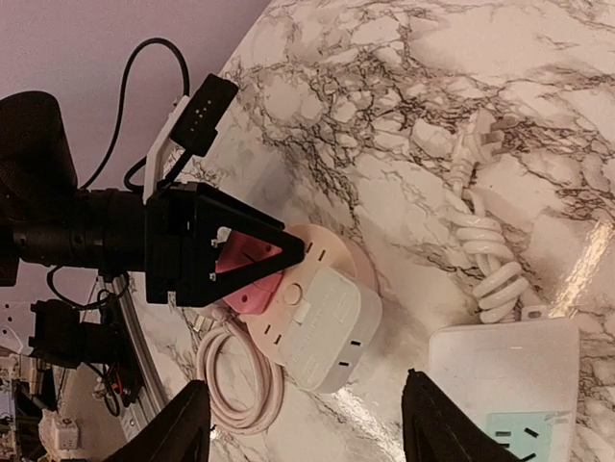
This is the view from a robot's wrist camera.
To reach the pink plug at pixel (x=255, y=299), the hand has to go left.
The straight-line distance between the gripper tips and the socket at pixel (x=322, y=253) is 5.1 inches.
Taken left-right from the claw, the white plug at pixel (x=327, y=328) is located 0.5 inches right.
Looking down the gripper's axis, the fingertips are behind the pink plug at pixel (x=255, y=299) by 4.6 inches.
